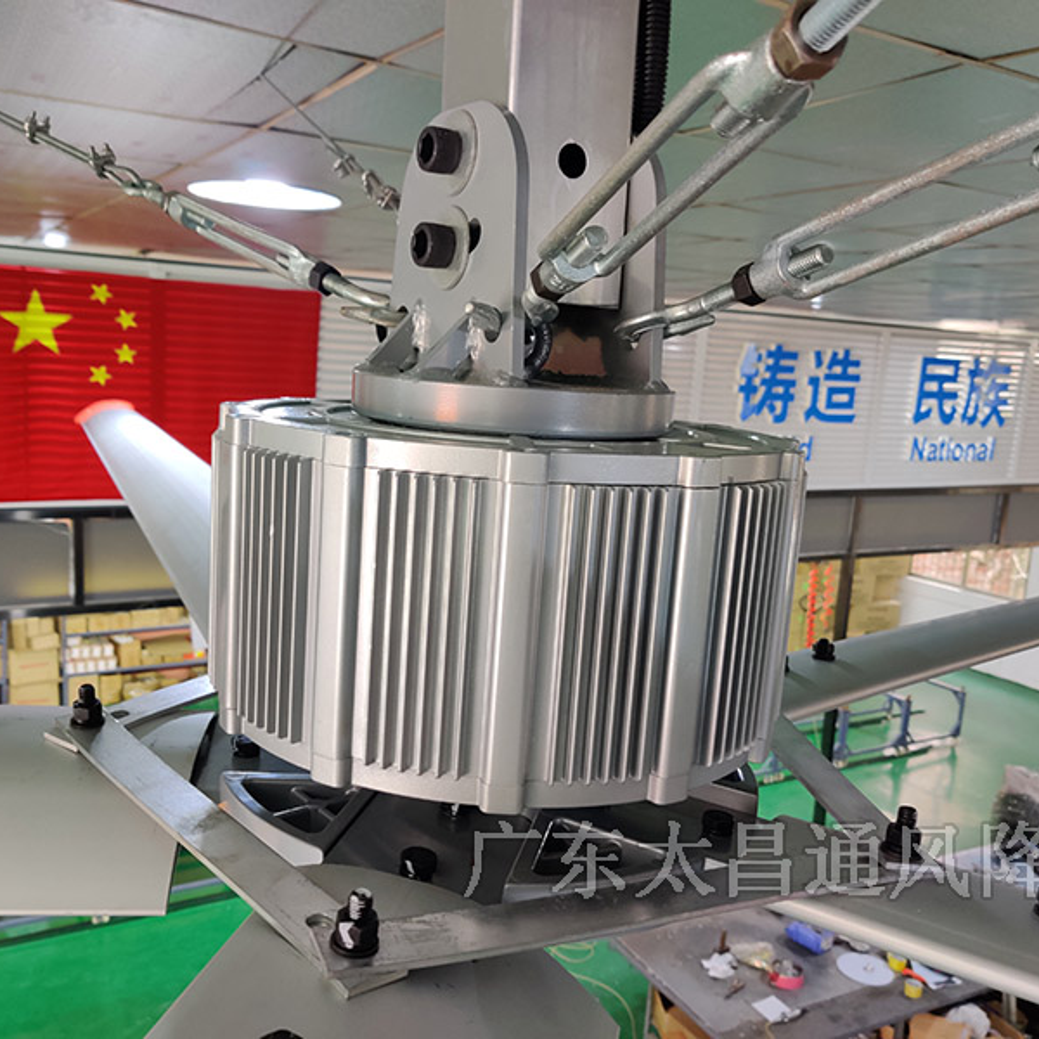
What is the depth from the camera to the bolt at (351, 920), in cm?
43.6
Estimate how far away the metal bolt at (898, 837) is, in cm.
59.9
